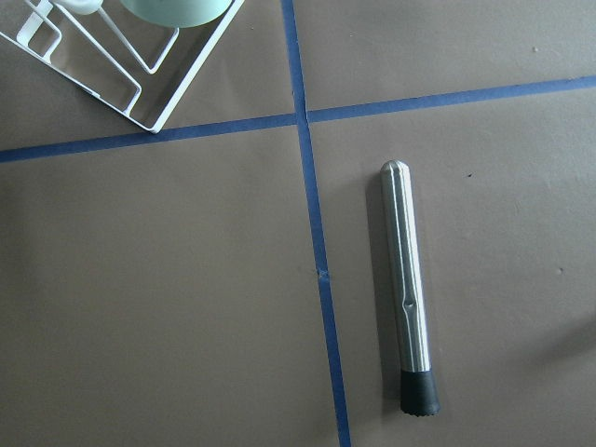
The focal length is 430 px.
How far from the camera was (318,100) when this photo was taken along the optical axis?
364 millimetres

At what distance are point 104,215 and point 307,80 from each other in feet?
0.67

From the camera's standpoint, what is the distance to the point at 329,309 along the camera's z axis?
0.37 m

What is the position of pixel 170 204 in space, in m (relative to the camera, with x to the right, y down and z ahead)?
(-0.106, -0.018, 0.361)

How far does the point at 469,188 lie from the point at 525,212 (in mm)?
53

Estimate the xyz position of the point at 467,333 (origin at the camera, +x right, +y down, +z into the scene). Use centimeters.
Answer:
(14.6, 9.3, 37.3)

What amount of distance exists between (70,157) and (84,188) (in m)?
0.03

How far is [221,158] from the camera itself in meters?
0.36

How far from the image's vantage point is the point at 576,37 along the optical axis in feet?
1.22

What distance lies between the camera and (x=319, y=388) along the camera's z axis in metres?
0.37

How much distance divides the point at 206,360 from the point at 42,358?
0.14m

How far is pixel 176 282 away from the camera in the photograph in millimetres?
363

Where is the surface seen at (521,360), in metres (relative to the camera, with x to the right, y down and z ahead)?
(0.193, 0.117, 0.375)

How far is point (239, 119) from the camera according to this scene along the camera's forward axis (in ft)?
1.19

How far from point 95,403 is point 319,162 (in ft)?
0.91

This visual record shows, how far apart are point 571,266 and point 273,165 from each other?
10.72 inches

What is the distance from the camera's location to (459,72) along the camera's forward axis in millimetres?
368

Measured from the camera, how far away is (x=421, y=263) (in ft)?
1.22
